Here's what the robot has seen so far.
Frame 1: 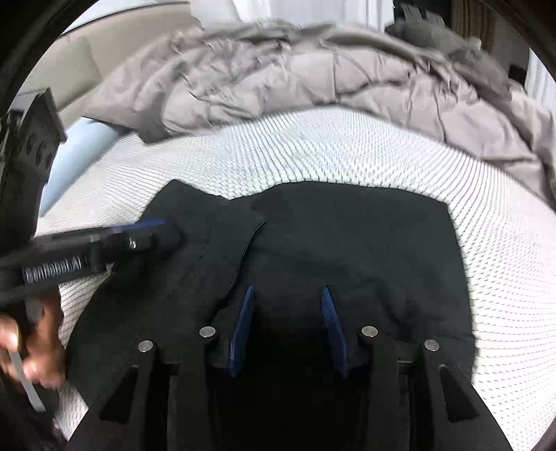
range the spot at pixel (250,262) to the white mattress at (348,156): 8.8 inches
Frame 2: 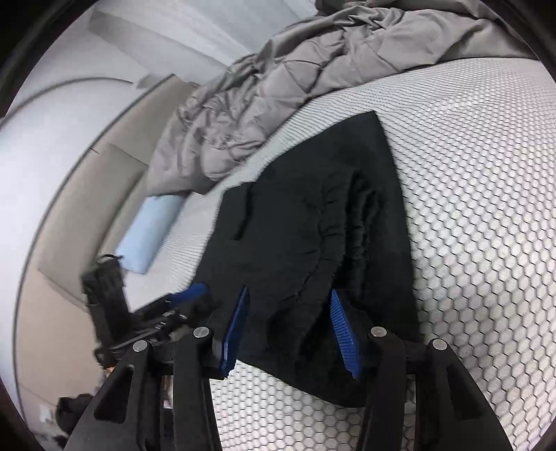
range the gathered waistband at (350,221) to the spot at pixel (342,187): 1.2 inches
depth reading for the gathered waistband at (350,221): 6.2 inches
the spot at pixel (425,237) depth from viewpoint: 5.8 inches
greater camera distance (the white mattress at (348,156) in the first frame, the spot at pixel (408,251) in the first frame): the white mattress at (348,156) in the first frame
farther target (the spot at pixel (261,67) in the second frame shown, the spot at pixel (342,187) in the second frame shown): the spot at pixel (261,67) in the second frame shown
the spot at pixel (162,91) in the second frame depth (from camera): 54.9 inches
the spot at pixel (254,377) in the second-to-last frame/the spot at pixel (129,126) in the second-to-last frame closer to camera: the spot at pixel (254,377) in the second-to-last frame
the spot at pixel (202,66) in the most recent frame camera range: 56.9 inches
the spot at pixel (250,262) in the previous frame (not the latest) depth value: 5.6 inches
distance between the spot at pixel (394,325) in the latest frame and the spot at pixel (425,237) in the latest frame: 3.1 inches
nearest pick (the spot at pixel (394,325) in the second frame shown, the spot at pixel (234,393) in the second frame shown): the spot at pixel (394,325) in the second frame shown
